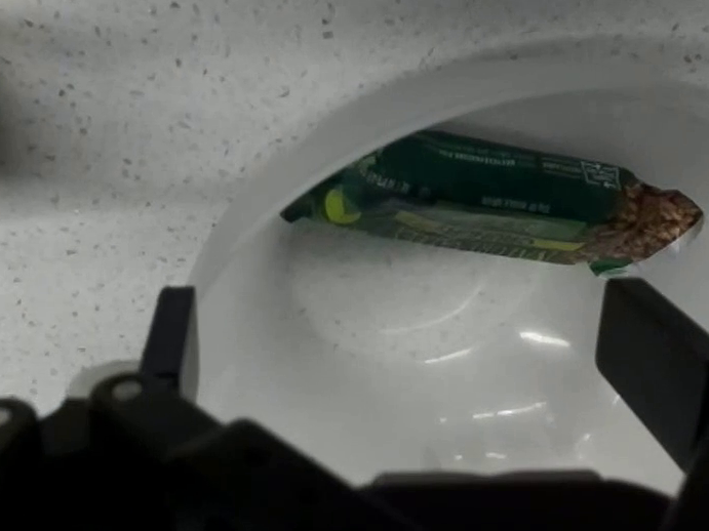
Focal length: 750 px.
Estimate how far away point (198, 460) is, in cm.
9.0
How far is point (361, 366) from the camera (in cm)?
30.8
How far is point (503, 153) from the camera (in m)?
0.24
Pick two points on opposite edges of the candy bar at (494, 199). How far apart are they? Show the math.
True span ≈ 3.8 cm
Endpoints: (485, 253), (504, 145)
Apparent span = sqrt((504 - 485)^2 + (253 - 145)^2) = 110 px
